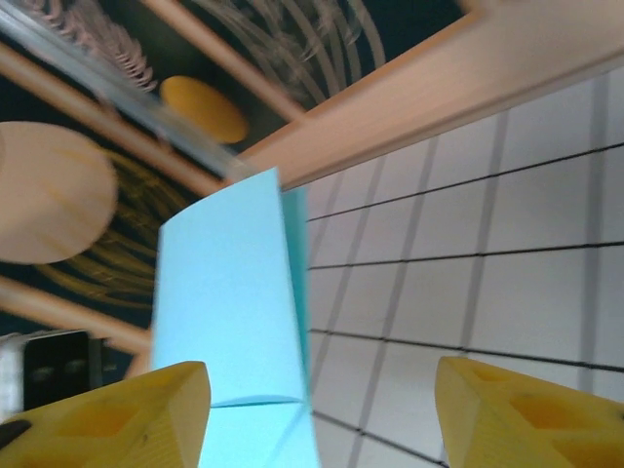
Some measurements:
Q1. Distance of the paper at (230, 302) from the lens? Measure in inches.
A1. It's about 6.8 in away.

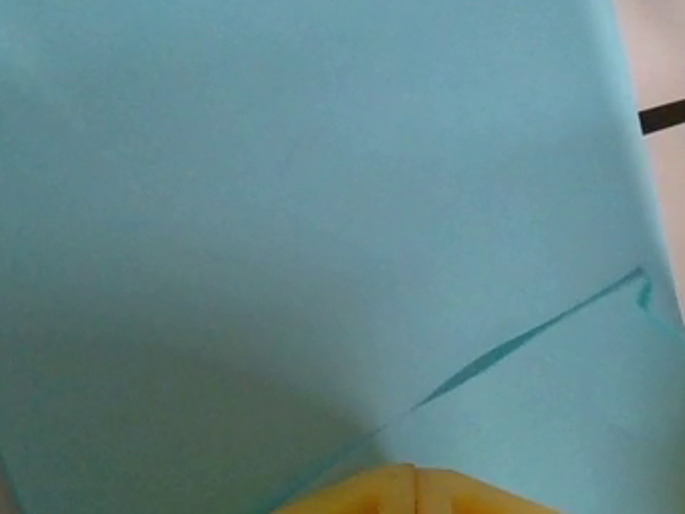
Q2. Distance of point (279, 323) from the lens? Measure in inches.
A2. It's about 3.6 in away.

